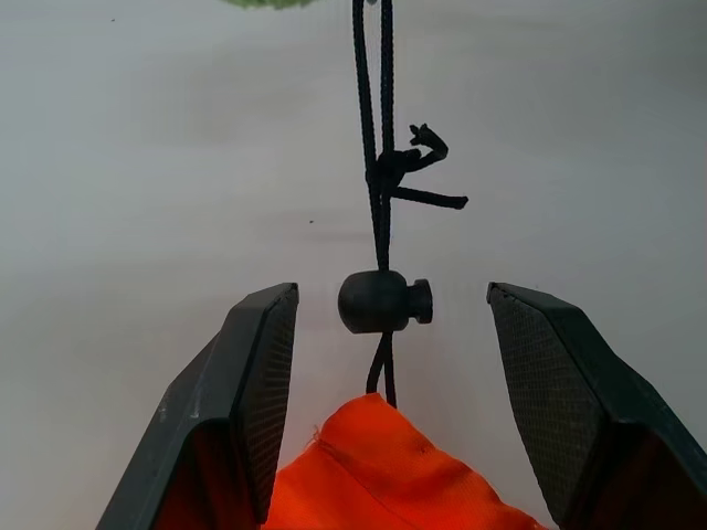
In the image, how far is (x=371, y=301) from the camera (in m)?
0.09

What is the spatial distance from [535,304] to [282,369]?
0.172 feet

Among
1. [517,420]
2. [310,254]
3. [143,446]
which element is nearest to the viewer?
[143,446]

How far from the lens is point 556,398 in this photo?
72 mm

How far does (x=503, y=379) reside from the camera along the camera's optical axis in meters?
0.10

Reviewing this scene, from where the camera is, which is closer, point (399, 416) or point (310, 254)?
point (399, 416)

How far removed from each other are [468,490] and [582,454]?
0.04 m

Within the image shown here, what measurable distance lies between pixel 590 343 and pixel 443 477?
0.05 m

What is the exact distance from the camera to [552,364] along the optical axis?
7.4 centimetres

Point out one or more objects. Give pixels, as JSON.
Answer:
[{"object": "black drawstring", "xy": [388, 124]}, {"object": "small black cord stopper", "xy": [380, 300]}]

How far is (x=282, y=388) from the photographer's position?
0.09 meters

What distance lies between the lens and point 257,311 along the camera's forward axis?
0.271 ft

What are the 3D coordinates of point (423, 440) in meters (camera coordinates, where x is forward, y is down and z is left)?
(0.102, 0.041, -0.016)

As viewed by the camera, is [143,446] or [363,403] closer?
[143,446]

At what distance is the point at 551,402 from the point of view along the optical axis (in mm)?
73

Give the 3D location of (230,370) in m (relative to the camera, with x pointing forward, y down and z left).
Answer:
(0.066, 0.016, 0.019)

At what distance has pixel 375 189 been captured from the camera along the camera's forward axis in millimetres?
104

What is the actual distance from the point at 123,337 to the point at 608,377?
12.1cm
